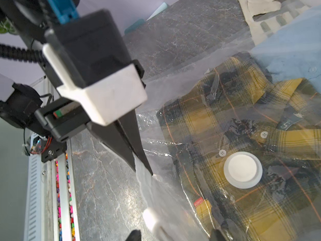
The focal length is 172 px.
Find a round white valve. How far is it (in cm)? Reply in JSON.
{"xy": [242, 170], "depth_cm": 26.7}
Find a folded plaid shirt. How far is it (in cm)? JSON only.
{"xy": [298, 142], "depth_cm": 25.1}
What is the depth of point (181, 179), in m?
0.32
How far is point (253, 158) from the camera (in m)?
0.27
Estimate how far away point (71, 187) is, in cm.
40.2
